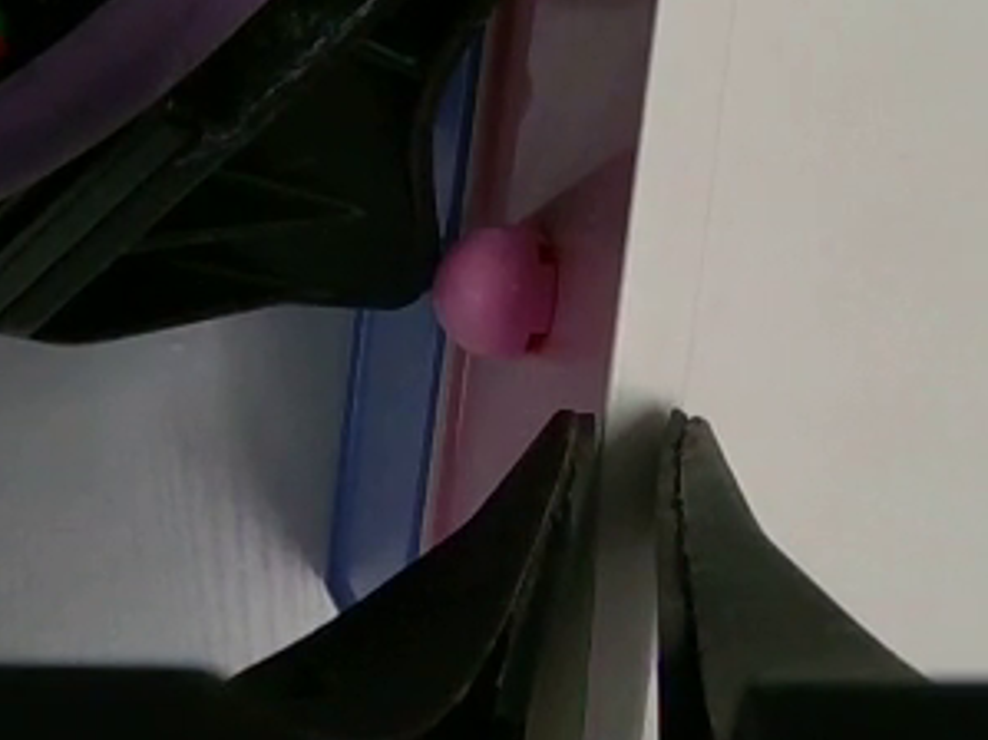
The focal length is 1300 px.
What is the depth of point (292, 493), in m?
0.287
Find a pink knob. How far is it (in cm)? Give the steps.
Position in the image: (497, 282)
Endpoints: (495, 229), (495, 355)
Apparent size = 355 - 229 = 126 px
Actual size ≈ 1.6 cm
Depth = focal length · actual size / apparent size = 1300 · 1.6 / 126 = 16.5 cm
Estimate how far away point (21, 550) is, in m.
0.266
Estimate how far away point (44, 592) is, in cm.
26.9
